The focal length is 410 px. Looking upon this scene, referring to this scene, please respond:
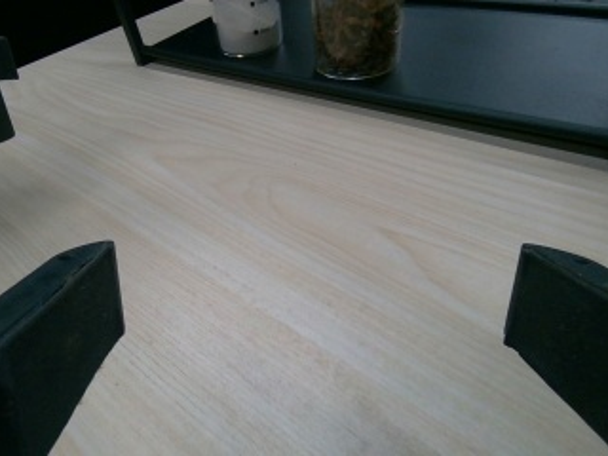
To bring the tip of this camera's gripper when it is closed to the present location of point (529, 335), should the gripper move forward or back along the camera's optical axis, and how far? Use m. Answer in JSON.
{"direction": "back", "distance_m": 0.020}

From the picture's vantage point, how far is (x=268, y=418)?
14.3 cm

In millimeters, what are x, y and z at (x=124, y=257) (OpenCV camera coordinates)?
(-91, 15, 203)

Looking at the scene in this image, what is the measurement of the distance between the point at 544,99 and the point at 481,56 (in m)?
0.073

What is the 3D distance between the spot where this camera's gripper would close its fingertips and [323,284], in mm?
73

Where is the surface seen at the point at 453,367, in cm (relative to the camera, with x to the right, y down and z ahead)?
(5.3, 5.0, 15.2)

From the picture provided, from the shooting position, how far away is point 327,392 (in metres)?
0.148

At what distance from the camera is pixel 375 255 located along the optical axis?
0.632 ft

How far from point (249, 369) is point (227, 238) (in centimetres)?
7.3

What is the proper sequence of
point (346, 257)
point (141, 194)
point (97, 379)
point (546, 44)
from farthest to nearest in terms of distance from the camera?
1. point (546, 44)
2. point (141, 194)
3. point (346, 257)
4. point (97, 379)

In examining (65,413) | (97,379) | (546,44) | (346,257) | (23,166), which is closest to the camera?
(65,413)

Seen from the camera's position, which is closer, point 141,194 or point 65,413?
point 65,413

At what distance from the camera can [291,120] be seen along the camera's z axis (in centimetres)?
28.8

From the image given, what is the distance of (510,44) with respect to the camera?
1.062 ft

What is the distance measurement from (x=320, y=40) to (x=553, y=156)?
0.171 m

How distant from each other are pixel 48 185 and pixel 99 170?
3.3cm

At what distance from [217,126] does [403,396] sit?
0.218m

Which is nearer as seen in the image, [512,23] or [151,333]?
[151,333]

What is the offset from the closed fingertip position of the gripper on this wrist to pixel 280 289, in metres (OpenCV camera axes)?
(-0.011, 0.021, 0.070)

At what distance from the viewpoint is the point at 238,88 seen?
0.332m

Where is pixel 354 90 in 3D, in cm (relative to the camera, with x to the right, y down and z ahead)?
(3.3, -9.3, 28.3)

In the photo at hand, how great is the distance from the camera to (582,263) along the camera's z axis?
8.6cm

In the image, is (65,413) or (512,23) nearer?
(65,413)

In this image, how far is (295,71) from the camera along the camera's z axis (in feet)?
1.069

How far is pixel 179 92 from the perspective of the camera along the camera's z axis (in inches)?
13.31

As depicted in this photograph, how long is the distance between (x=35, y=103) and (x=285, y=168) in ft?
0.851

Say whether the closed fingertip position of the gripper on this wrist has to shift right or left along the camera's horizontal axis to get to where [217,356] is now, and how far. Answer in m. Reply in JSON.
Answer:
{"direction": "left", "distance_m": 0.035}
